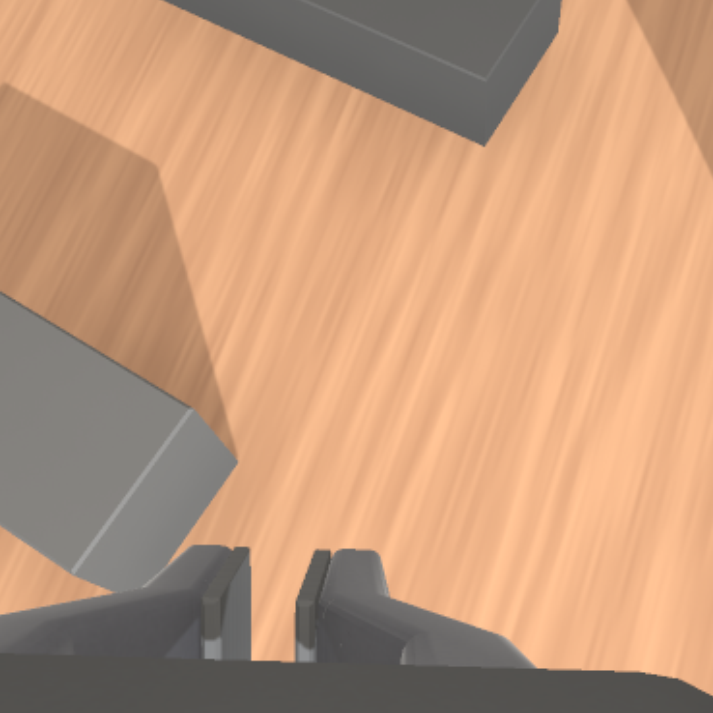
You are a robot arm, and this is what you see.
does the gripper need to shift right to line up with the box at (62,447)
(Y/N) N.
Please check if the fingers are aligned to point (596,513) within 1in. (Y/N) N.
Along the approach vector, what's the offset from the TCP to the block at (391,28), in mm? That'd be 173mm.
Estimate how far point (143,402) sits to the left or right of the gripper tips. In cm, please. It's 4.9cm to the left.
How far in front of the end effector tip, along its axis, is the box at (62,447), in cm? Around 10.1cm forward.
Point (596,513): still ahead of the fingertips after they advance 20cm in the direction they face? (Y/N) N.
